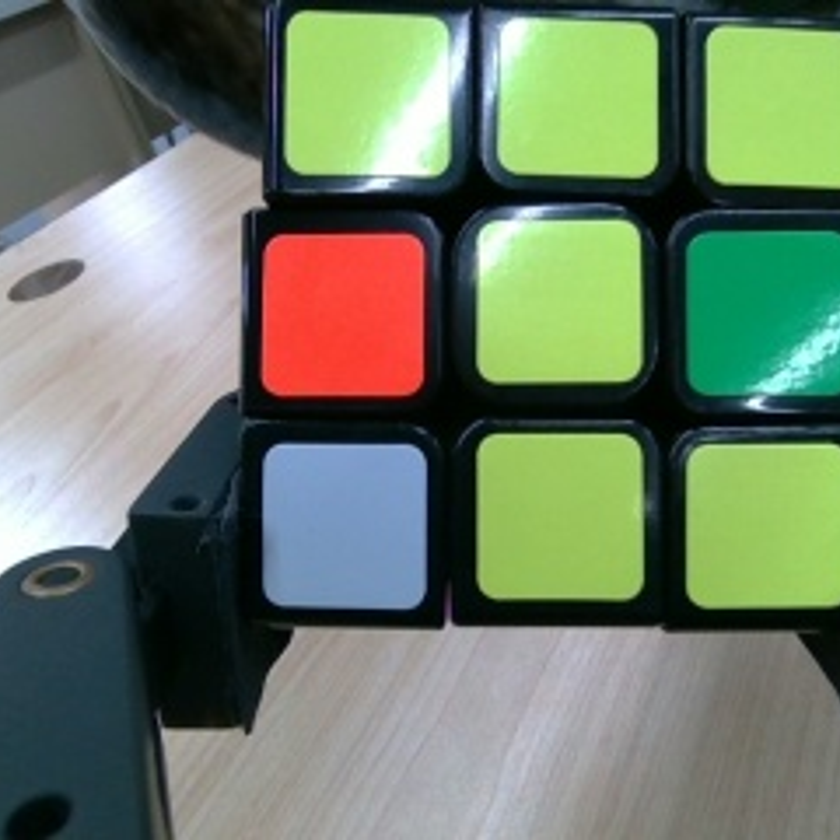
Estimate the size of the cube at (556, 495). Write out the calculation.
True size ≈ 2.0 cm
Edge pixels: (556, 421), (556, 621)
Size in the image = 621 − 421 = 200 px
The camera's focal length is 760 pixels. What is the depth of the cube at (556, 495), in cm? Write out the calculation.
Distance from the camera = focal length × true size / size in the image = 760 × 2.0 / 200 = 7.6 cm
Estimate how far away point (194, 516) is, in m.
0.072
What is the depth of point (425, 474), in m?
0.076
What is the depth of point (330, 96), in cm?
7.4
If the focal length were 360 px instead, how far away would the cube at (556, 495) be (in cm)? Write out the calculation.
Distance from the camera = focal length × true size / size in the image = 360 × 2.0 / 200 = 3.6 cm
